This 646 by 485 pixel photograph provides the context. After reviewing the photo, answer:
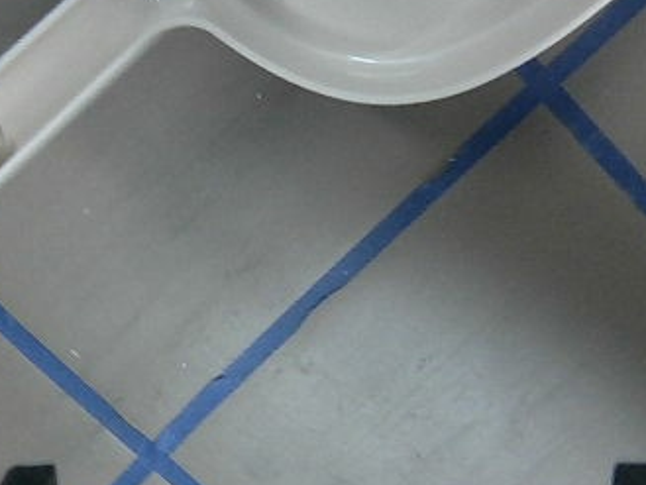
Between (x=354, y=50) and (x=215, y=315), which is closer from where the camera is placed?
(x=354, y=50)

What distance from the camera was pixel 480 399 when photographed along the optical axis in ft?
1.35

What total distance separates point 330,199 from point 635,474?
26.1 centimetres

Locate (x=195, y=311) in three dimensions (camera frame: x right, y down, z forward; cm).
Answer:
(-5.6, 3.0, 40.1)

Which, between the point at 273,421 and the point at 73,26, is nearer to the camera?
the point at 73,26

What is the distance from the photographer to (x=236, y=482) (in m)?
0.42

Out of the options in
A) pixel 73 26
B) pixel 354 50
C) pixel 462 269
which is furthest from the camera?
pixel 462 269

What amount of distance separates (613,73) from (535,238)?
0.07 meters

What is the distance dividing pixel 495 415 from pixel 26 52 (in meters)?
0.25

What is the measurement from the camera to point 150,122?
0.38m

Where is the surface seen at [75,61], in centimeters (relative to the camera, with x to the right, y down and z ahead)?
(-8.4, -6.1, 30.7)

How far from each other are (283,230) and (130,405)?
0.349 feet

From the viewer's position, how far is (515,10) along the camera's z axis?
37.1cm

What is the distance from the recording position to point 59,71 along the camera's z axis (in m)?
0.30

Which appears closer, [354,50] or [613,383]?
[354,50]

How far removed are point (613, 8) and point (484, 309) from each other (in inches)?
5.28

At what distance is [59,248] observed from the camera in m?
0.39

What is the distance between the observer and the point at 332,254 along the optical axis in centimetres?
39.7

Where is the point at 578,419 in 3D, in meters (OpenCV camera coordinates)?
(0.113, 0.079, 0.416)

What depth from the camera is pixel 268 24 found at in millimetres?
373

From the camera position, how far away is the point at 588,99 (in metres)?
0.39

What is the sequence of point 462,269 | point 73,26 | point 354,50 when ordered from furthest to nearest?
point 462,269
point 354,50
point 73,26

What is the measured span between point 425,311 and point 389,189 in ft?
0.18
